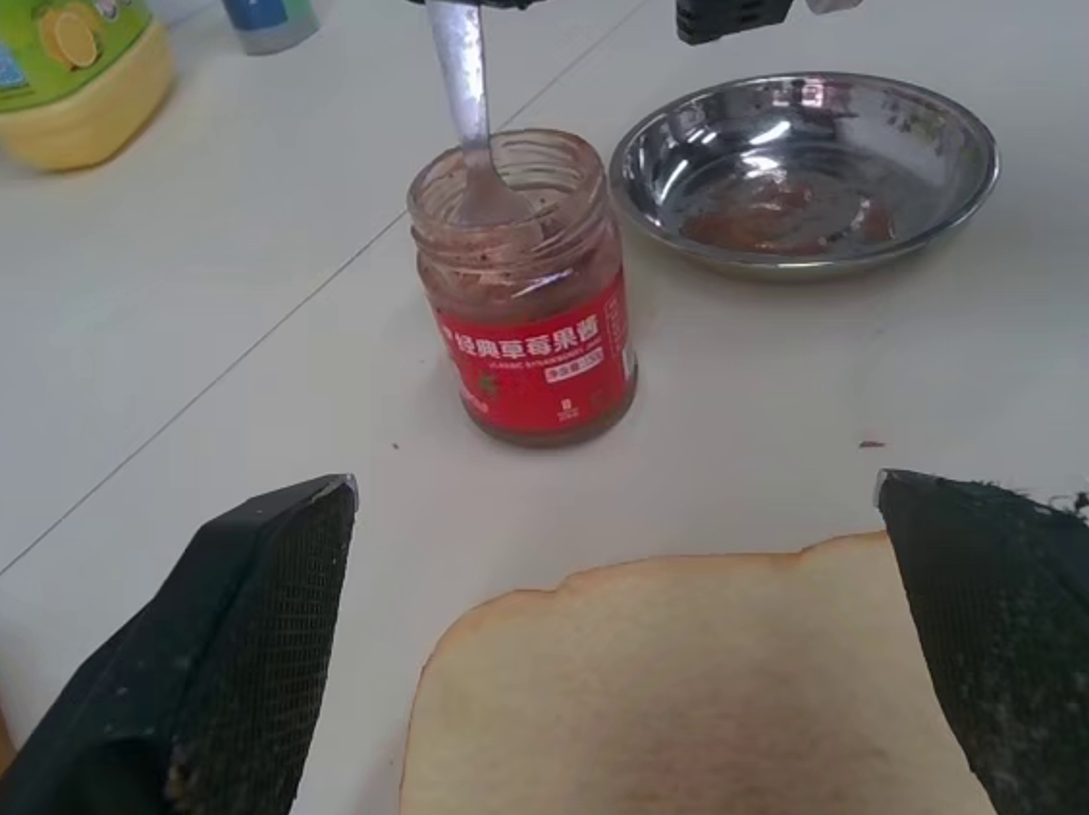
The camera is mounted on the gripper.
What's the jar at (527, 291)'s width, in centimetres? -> 5.1 centimetres.
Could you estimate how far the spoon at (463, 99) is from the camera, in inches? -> 7.9 inches.
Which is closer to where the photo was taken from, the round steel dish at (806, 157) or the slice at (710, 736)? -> The slice.
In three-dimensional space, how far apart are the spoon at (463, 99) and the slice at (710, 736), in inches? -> 6.6 inches.
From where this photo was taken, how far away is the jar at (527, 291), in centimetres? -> 19.1 centimetres.
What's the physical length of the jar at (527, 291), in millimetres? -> 87 millimetres.
